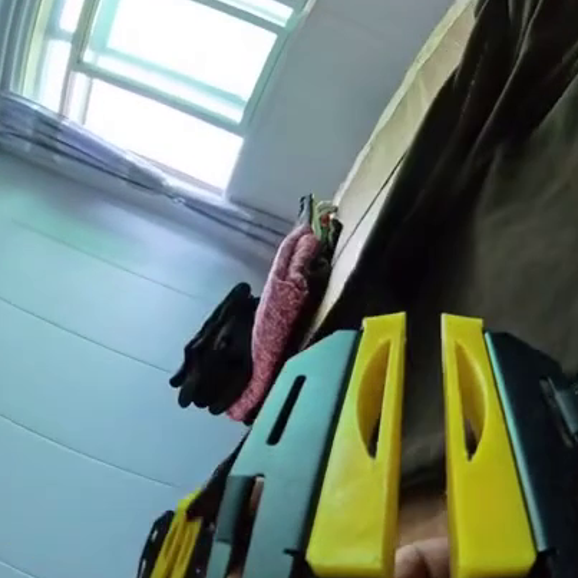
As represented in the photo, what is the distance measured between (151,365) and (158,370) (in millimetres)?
50

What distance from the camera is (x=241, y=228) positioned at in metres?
2.693

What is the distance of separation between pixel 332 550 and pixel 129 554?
5.673ft

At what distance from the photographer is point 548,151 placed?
220 millimetres

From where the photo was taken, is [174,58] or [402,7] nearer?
[402,7]

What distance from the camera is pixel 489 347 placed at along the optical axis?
0.299 feet

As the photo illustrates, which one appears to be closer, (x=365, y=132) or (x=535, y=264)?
(x=535, y=264)

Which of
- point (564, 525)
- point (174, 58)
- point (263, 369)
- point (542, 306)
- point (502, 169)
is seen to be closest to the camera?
point (564, 525)

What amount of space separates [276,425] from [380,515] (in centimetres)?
3.2

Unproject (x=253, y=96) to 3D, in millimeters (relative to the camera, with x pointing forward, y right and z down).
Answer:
(2311, -267, -1124)

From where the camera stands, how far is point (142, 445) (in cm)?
169.1

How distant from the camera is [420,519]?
0.222 m

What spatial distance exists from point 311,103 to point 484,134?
2130 mm

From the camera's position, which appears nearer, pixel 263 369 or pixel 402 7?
pixel 263 369

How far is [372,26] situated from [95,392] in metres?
2.238

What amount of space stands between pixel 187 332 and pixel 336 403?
217.9cm

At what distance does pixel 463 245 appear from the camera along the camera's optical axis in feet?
0.948

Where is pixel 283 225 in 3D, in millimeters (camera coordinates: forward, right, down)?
(2645, -46, -407)

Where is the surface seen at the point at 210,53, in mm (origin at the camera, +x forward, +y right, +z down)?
(2330, -571, -1427)

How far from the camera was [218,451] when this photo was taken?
5.744 feet

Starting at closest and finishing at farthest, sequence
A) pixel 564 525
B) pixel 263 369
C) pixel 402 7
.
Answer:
1. pixel 564 525
2. pixel 263 369
3. pixel 402 7

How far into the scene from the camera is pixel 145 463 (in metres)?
1.634

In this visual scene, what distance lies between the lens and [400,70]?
6.478 ft
